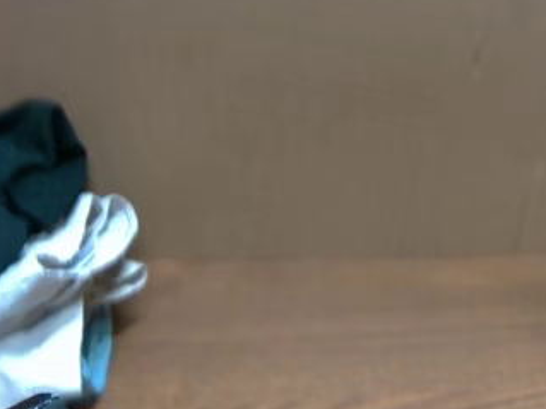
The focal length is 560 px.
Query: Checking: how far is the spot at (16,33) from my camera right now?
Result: 53.6 centimeters or so.
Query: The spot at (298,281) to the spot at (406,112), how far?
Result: Somewhere around 21.3 centimeters.
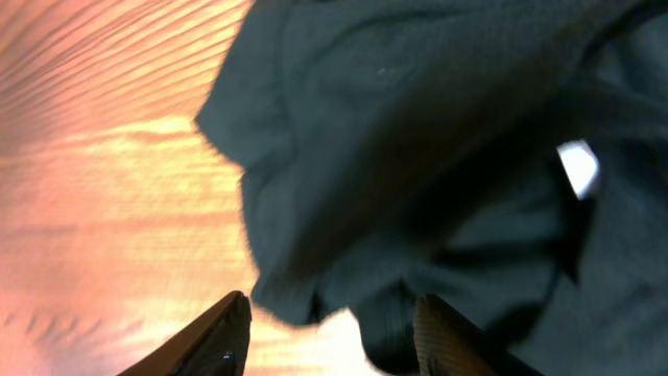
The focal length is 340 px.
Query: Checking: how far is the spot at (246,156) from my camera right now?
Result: 22.5 centimeters or so.
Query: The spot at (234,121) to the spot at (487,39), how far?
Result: Somewhere around 15.6 centimeters.
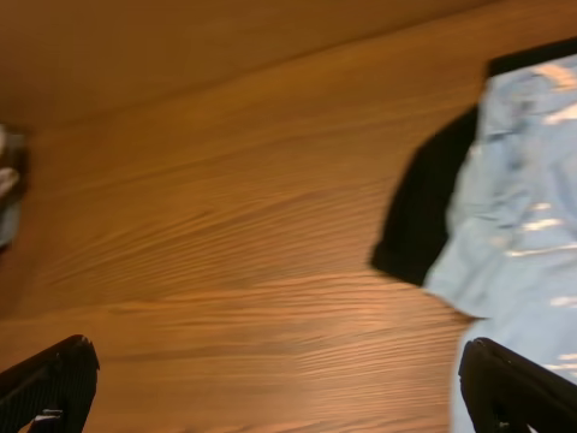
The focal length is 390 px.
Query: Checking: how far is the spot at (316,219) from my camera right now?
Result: 52.1 centimeters or so.
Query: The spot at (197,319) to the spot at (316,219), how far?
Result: Somewhere around 20.5 centimeters.
